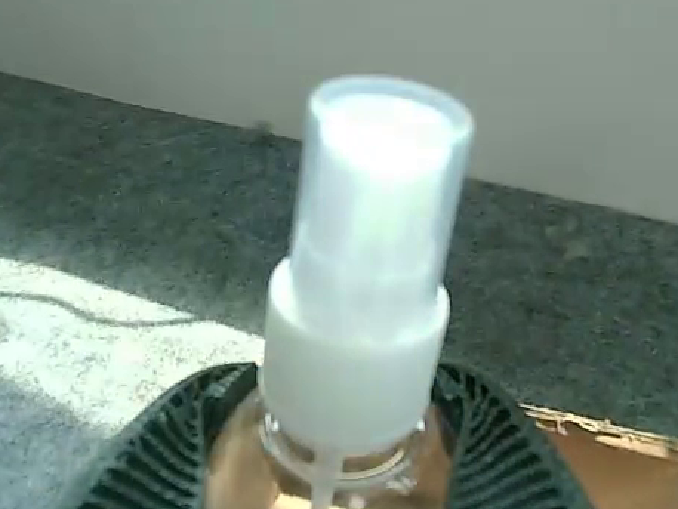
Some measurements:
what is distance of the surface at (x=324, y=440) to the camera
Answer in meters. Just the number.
0.097

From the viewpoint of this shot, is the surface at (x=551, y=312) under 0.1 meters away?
no

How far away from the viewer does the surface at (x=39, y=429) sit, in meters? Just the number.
0.211

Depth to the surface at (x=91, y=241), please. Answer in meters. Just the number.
0.276

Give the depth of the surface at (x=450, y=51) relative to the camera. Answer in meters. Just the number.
0.267

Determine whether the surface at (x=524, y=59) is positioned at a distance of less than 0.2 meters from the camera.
no

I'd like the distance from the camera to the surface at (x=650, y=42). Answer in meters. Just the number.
0.233

